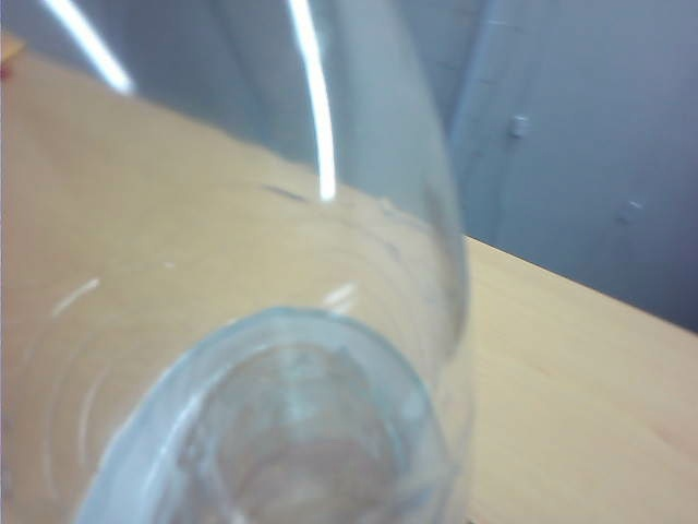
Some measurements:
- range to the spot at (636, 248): 157 cm
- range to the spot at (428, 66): 170 cm
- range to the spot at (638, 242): 157 cm
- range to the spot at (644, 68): 142 cm
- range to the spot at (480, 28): 159 cm
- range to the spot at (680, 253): 152 cm
